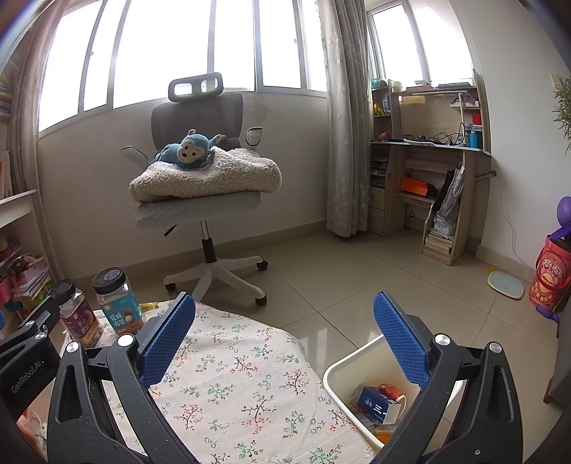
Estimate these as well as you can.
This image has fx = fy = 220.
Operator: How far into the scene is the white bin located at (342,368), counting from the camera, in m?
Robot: 0.36 metres
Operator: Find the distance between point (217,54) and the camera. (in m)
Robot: 1.06 metres
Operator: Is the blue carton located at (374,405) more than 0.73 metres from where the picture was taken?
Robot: no
